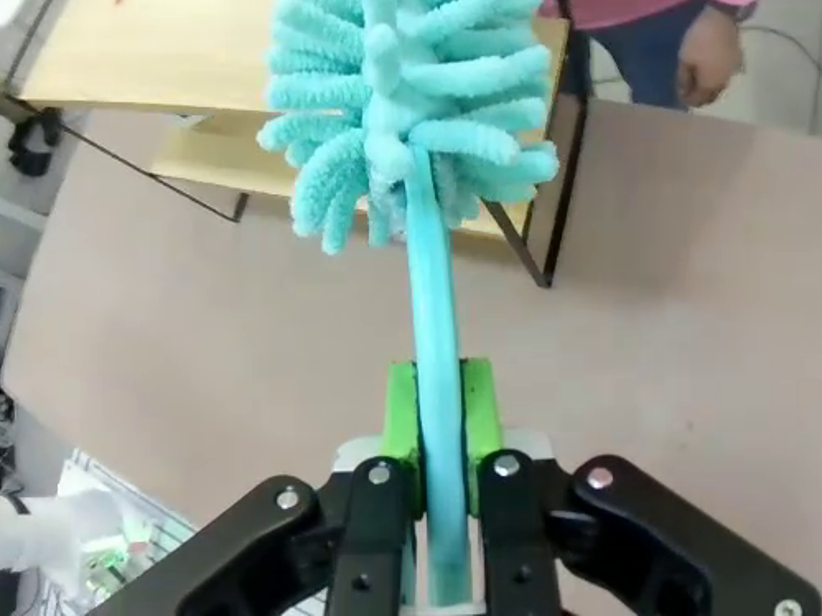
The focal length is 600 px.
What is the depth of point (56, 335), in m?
0.81
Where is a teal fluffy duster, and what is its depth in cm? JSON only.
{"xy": [409, 51], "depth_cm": 12.4}
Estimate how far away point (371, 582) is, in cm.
8.2
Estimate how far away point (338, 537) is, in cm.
9.7
